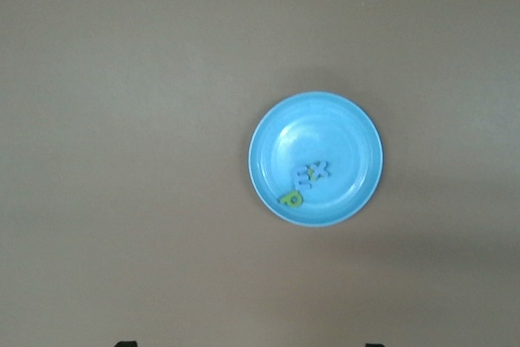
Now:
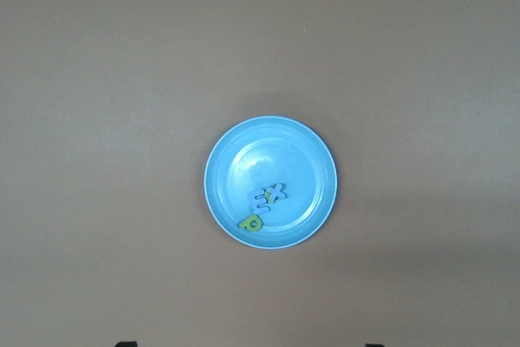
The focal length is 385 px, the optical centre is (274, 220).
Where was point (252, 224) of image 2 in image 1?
[292, 200]
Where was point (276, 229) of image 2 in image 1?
[316, 207]
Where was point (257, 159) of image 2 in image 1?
[303, 135]
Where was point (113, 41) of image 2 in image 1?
[166, 5]
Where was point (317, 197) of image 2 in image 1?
[360, 177]
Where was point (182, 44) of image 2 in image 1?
[236, 13]
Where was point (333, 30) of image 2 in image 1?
[393, 5]
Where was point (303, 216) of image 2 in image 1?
[344, 195]
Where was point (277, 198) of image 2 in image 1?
[319, 175]
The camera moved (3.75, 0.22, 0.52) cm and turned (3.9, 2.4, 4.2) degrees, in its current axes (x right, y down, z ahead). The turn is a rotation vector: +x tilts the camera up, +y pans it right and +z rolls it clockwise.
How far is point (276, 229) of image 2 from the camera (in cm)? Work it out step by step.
In image 1: (316, 207)
Lens distortion: small
Corrected for the turn = (316, 207) rotated by (-3.9, -2.4, -4.2) degrees = (300, 231)
Shift in x = 300 - 276 = 24 px
Pixels from centre = 300 - 274 = 26 px
Depth = (focal length · move right - pixels from centre · move ahead) / shift = (385 · 3.75 - 26 · 0.52) / 24 = (1443.75 - 13.52) / 24 = 1430.23 / 24 = 59.6 cm
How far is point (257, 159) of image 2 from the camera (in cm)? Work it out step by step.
In image 1: (303, 135)
Lens distortion: small
Corrected for the turn = (303, 135) rotated by (-3.9, -2.4, -4.2) degrees = (281, 161)
Shift in x = 281 - 257 = 24 px
Pixels from centre = 281 - 274 = 7 px
Depth = (focal length · move right - pixels from centre · move ahead) / shift = (385 · 3.75 - 7 · 0.52) / 24 = (1443.75 - 3.64) / 24 = 1440.11 / 24 = 60.0 cm
